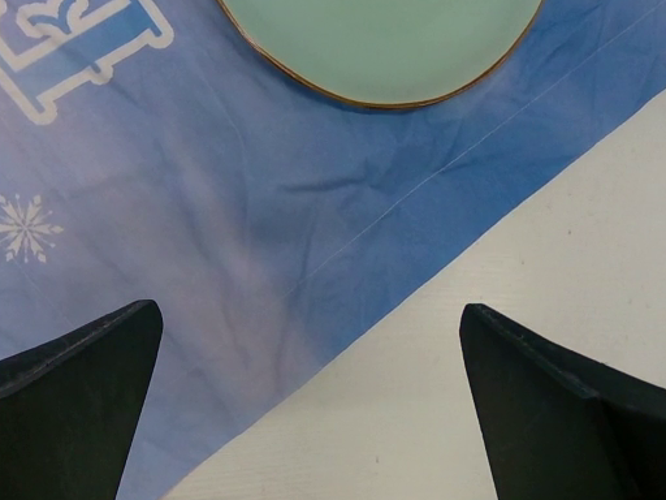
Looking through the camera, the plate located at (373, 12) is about 0.26 m away.
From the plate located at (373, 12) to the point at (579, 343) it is 0.25 m.
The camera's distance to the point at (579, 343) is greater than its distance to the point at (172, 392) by 0.08 m.
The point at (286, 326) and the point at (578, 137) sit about 0.22 m from each other.
